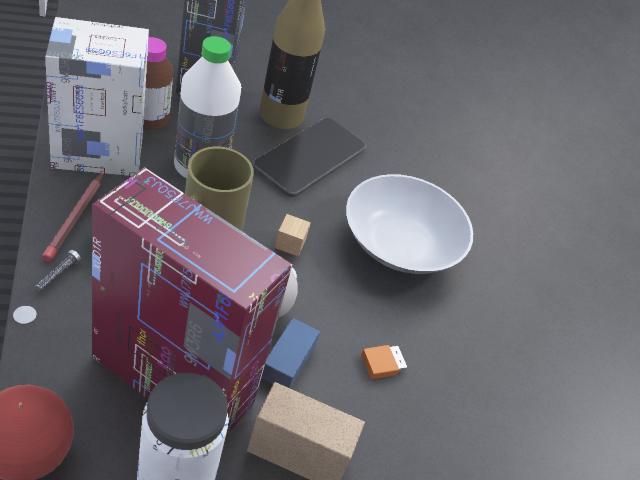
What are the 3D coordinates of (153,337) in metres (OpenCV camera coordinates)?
(-0.141, 0.083, 0.692)

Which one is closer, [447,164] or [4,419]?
[4,419]

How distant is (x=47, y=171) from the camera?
0.93 metres

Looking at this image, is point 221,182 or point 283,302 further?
point 221,182

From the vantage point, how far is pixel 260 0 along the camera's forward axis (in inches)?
49.44

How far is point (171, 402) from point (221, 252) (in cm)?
11.9

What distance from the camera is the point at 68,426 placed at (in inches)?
26.55

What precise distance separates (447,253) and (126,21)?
1.860ft

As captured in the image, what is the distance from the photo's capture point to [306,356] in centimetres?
81.1

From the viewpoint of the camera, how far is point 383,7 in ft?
4.32

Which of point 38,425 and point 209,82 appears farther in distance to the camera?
point 209,82

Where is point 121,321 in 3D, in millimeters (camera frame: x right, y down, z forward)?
(-172, 71, 708)

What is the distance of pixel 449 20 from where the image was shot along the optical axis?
1.33 metres

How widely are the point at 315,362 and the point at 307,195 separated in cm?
24.0

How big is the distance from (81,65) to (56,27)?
0.197 feet

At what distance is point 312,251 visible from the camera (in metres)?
0.93

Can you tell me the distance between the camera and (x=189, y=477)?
637 millimetres
